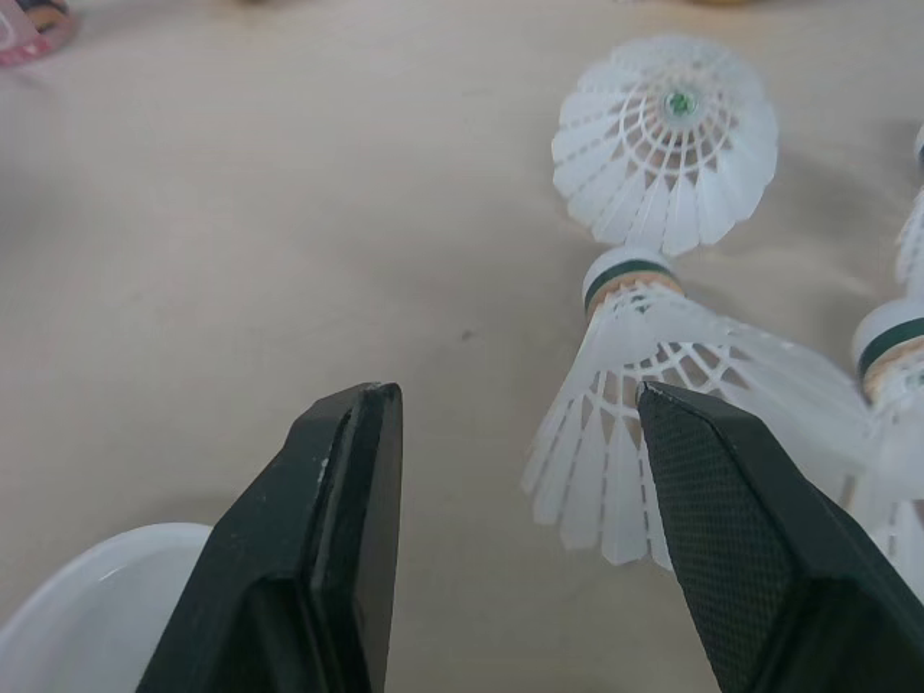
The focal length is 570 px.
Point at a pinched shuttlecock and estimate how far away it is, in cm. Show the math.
Pixel: (666, 140)
Edges: (560, 122), (776, 164)
Size in pixels = √((776 − 560)² + (164 − 122)²) = 220 px
Actual size ≈ 6.6 cm
Depth = focal length × actual size / size in pixels = 570 × 6.6 / 220 = 17.1 cm
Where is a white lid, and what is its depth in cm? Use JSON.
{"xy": [892, 314], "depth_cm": 13.1}
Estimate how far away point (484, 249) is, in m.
0.181
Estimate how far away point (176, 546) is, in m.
0.129
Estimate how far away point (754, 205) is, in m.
0.168
